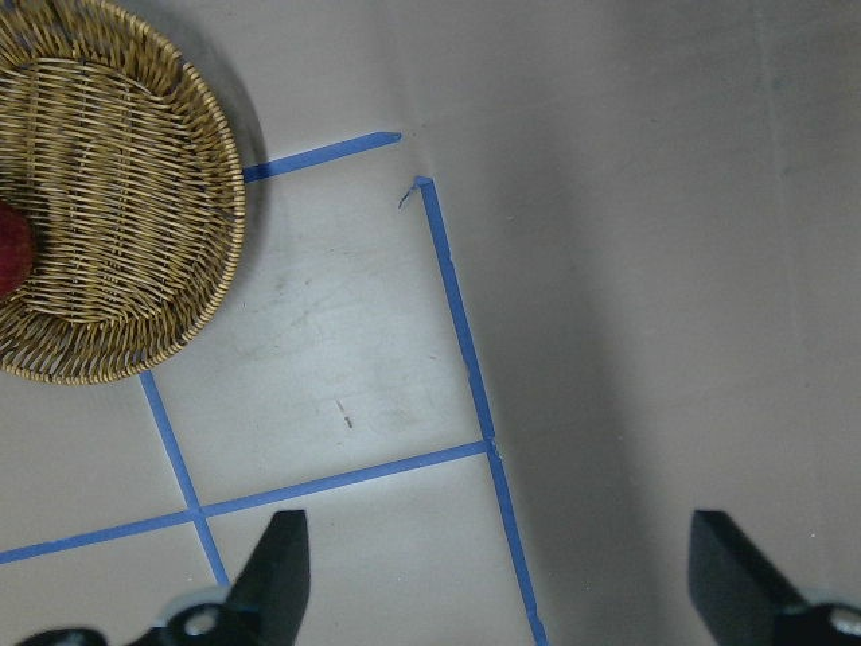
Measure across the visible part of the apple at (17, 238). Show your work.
Actual span: about 5.0 cm
Opposite edges: (17, 211), (17, 288)
Span in pixels = 288 - 211 = 77 px
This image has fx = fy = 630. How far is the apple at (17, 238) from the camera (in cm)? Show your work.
Depth = focal length * actual span / span in pixels = 630 * 5.0 / 77 = 40.9 cm
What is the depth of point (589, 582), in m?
0.497
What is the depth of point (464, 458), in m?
0.471
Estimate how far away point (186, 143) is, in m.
0.412
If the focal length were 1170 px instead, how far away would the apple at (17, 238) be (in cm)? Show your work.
Depth = focal length * actual span / span in pixels = 1170 * 5.0 / 77 = 76.0 cm
